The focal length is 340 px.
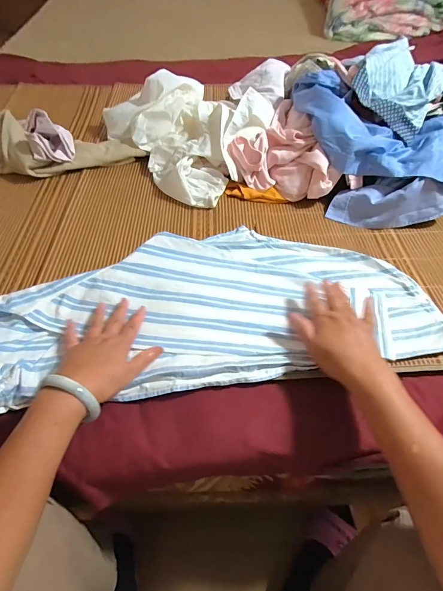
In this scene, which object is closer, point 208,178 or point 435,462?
point 435,462

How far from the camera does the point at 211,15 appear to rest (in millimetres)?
1436

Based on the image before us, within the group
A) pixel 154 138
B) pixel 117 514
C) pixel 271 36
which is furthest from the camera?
pixel 271 36

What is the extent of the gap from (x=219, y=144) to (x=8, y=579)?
2.313 feet

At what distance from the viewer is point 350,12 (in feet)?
3.848

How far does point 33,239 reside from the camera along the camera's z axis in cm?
61.6

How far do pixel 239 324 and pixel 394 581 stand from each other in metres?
0.335

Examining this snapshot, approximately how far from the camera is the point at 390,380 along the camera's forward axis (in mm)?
382

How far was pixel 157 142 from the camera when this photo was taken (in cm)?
76.7

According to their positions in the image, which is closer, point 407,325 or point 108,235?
point 407,325

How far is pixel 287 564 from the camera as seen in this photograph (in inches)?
26.12

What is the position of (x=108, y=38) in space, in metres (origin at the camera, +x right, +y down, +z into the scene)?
(-0.430, -0.979, 1.279)

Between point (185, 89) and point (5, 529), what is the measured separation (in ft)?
2.788

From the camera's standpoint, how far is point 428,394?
1.481ft

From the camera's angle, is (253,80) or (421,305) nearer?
(421,305)

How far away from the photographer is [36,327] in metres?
0.494

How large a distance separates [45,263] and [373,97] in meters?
0.693

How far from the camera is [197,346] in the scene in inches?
18.84

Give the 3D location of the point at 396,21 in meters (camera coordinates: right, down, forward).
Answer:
(0.618, -0.966, 1.183)

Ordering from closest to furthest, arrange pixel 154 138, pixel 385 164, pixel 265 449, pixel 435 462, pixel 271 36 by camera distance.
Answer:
pixel 435 462 < pixel 265 449 < pixel 385 164 < pixel 154 138 < pixel 271 36

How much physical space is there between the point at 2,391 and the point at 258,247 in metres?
0.439

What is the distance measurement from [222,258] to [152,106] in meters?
0.434

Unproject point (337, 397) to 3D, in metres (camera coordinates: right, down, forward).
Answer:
(0.152, 0.132, 0.438)
